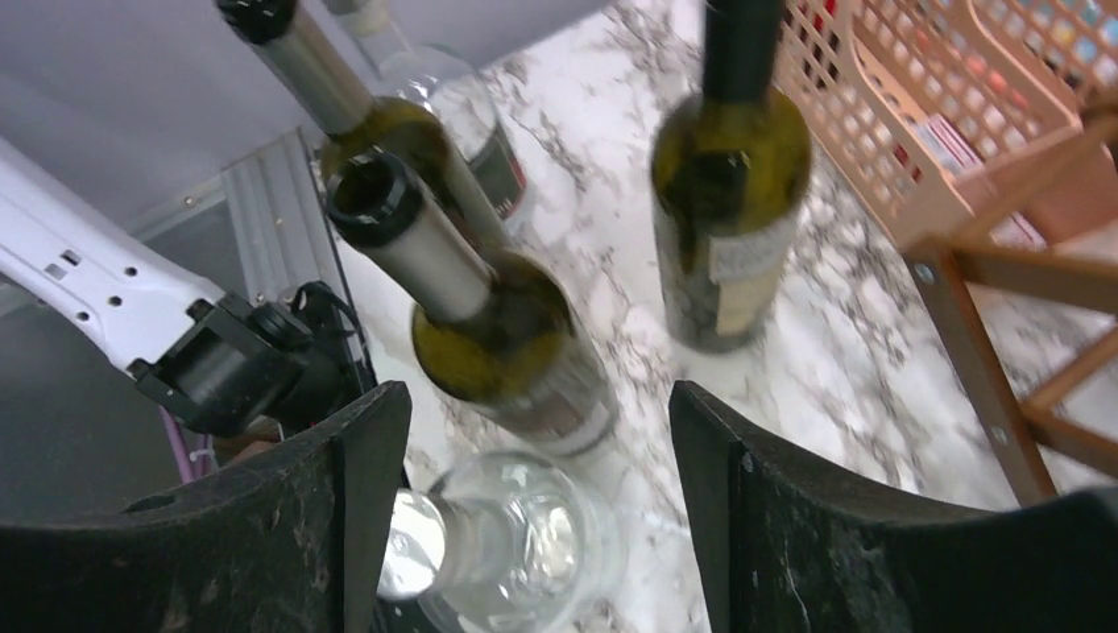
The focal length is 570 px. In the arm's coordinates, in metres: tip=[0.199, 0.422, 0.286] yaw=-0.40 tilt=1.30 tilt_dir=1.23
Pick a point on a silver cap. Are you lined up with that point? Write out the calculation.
Silver cap: at (417, 533)
Spot straight below the gripper: (634, 505)
Offset right in the image ≈ -0.050 m
Offset up in the image ≈ -0.032 m
Image right, in the arm's axes = (cos(yaw), sin(yaw)) = (cos(-0.40), sin(-0.40)) = (0.921, -0.389)
Image up, in the arm's axes = (-sin(yaw), cos(yaw)) = (0.389, 0.921)
Move = offset right × image right + offset up × image up = -0.050 × (0.921, -0.389) + (-0.032) × (0.389, 0.921) = (-0.058, -0.010) m
Target = tip + move = (0.199, 0.422) + (-0.058, -0.010) = (0.141, 0.412) m
Length of the move = √((-0.058)² + (-0.010)²) = 0.059 m
Lined up (within 0.02 m)? 0.059 ≥ 0.02, so no
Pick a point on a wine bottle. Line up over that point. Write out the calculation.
Wine bottle: at (732, 148)
Spot straight below the gripper: (634, 505)
Offset right in the image ≈ 0.065 m
Offset up in the image ≈ 0.113 m
Image right, in the arm's axes = (cos(yaw), sin(yaw)) = (cos(-0.40), sin(-0.40)) = (0.921, -0.389)
Image up, in the arm's axes = (-sin(yaw), cos(yaw)) = (0.389, 0.921)
Move = offset right × image right + offset up × image up = 0.065 × (0.921, -0.389) + 0.113 × (0.389, 0.921) = (0.104, 0.079) m
Target = tip + move = (0.199, 0.422) + (0.104, 0.079) = (0.303, 0.501) m
Length of the move = √(0.104² + 0.079²) = 0.131 m
Lined up already (within 0.02 m)? 0.131 ≥ 0.02, so no
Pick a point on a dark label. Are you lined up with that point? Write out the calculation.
Dark label: at (495, 165)
Spot straight below the gripper: (634, 505)
Offset right in the image ≈ -0.078 m
Offset up in the image ≈ 0.224 m
Image right, in the arm's axes = (cos(yaw), sin(yaw)) = (cos(-0.40), sin(-0.40)) = (0.921, -0.389)
Image up, in the arm's axes = (-sin(yaw), cos(yaw)) = (0.389, 0.921)
Move = offset right × image right + offset up × image up = -0.078 × (0.921, -0.389) + 0.224 × (0.389, 0.921) = (0.015, 0.237) m
Target = tip + move = (0.199, 0.422) + (0.015, 0.237) = (0.214, 0.659) m
Length of the move = √(0.015² + 0.237²) = 0.237 m
Lined up (within 0.02 m)? 0.237 ≥ 0.02, so no
